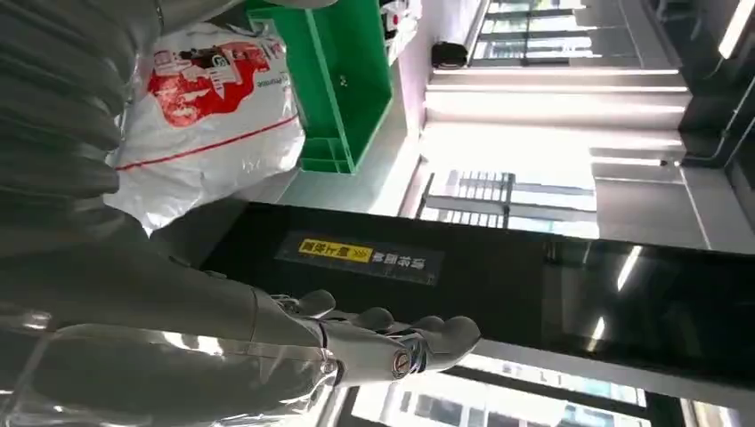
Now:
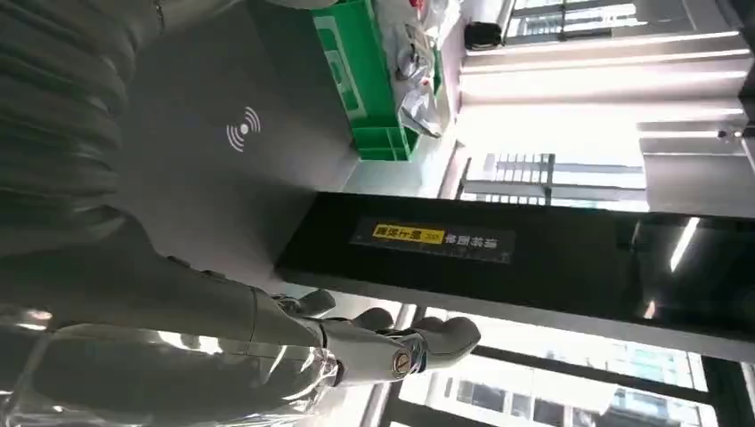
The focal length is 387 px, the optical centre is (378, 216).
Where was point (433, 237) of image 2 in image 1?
[360, 254]
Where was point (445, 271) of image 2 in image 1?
[369, 292]
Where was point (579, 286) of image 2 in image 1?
[502, 312]
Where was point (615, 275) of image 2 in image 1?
[539, 301]
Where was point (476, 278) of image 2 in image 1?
[400, 301]
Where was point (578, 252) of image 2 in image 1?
[504, 276]
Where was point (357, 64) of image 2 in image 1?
[297, 71]
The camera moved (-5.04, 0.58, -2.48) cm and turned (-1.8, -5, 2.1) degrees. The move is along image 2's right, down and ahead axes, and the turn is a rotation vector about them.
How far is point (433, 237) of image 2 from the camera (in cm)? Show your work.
Same point in image 1: (360, 254)
Lens distortion: small
Without the rotation = (360, 254) rotated by (1.8, 5, -2.1) degrees = (395, 242)
Parallax in x = 395 - 433 = -38 px
Pixels from centre = 395 - 378 = 17 px
Depth = (focal length * move right - pixels from centre * move ahead) / parallax = (387 * (-5.04) - 17 * (-2.48)) / (-38) = (-1950.48 - (-42.16)) / (-38) = -1908.32 / (-38) = 50.2 cm
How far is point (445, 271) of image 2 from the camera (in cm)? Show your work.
Same point in image 1: (369, 292)
Lens distortion: small
Without the rotation = (369, 292) rotated by (1.8, 5, -2.1) degrees = (405, 279)
Parallax in x = 405 - 445 = -40 px
Pixels from centre = 405 - 378 = 27 px
Depth = (focal length * move right - pixels from centre * move ahead) / parallax = (387 * (-5.04) - 27 * (-2.48)) / (-40) = (-1950.48 - (-66.96)) / (-40) = -1883.52 / (-40) = 47.1 cm
